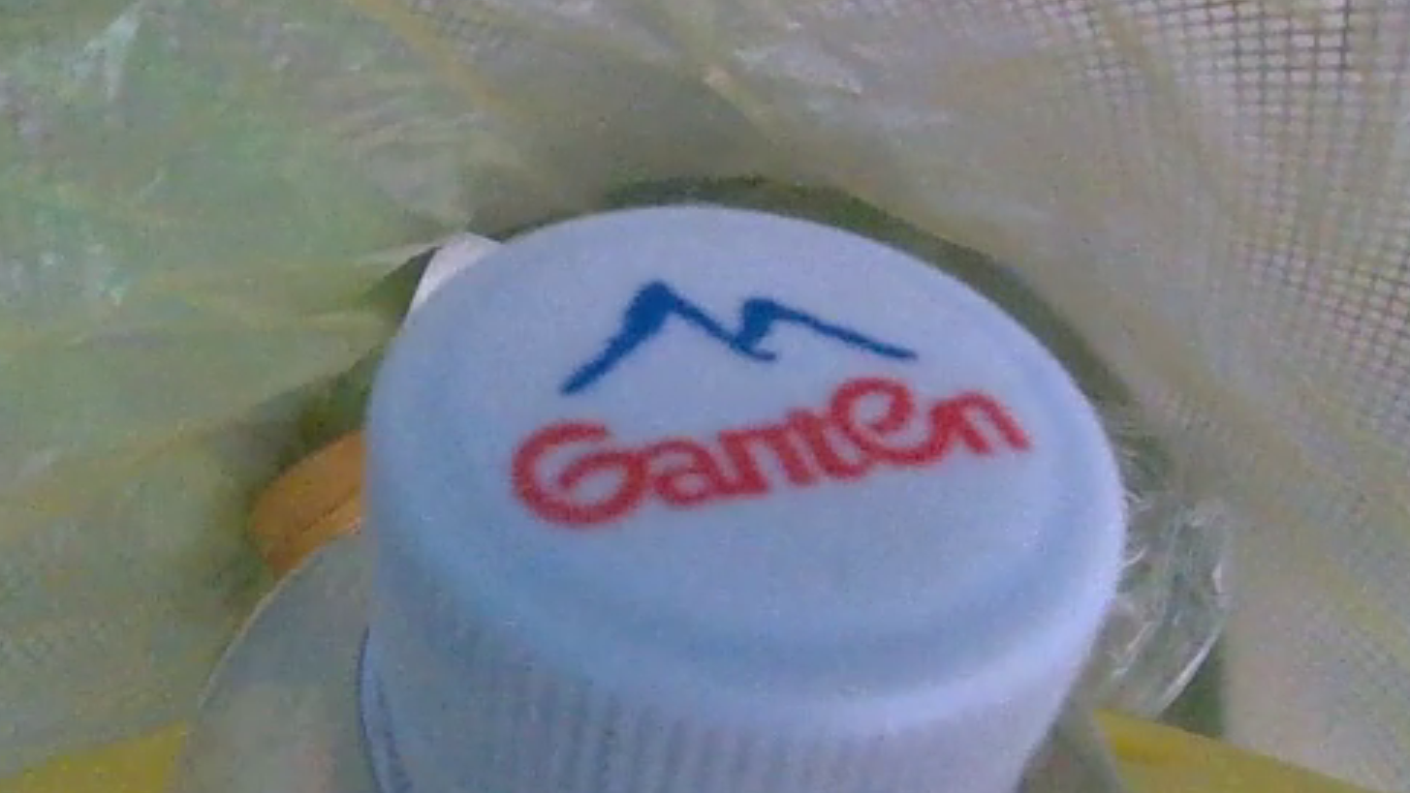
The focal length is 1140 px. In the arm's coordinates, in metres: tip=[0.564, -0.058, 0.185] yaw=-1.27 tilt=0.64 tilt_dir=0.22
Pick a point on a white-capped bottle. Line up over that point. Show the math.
White-capped bottle: at (667, 721)
Where the gripper would land: (666, 750)
Error right in the picture: about -0.002 m
Error up in the picture: about 0.009 m
Picture right, in the arm's axes = (cos(yaw), sin(yaw)) = (cos(-1.27), sin(-1.27)) = (0.296, -0.955)
Picture up, in the arm's axes = (-sin(yaw), cos(yaw)) = (0.955, 0.296)
Move = error right * picture right + error up * picture up = -0.002 * (0.296, -0.955) + 0.009 * (0.955, 0.296) = (0.008, 0.005) m
Goal = tip + move = (0.564, -0.058) + (0.008, 0.005) = (0.572, -0.053) m
Distance to move = sqrt(0.008^2 + 0.005^2) = 0.009 m
Lined up before the move (within 0.02 m)? 0.009 < 0.02, so yes
